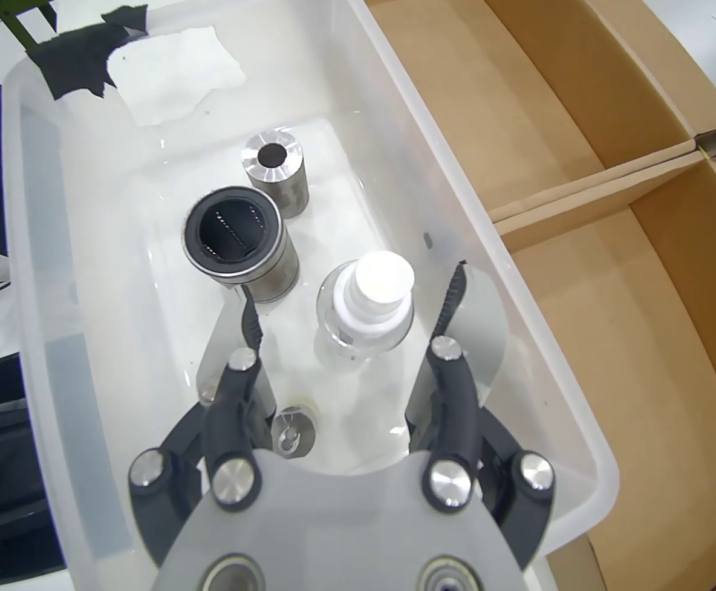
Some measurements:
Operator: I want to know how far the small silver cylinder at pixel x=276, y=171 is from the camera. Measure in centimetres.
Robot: 17.2 centimetres
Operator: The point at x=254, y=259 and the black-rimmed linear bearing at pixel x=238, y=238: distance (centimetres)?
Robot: 5.1 centimetres
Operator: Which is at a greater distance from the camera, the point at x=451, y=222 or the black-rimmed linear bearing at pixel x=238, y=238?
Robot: the black-rimmed linear bearing at pixel x=238, y=238
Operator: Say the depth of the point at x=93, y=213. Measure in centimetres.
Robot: 20.6 centimetres
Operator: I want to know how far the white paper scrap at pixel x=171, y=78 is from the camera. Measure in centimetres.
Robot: 16.5 centimetres
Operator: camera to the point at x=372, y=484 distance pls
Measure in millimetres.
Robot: 59 millimetres
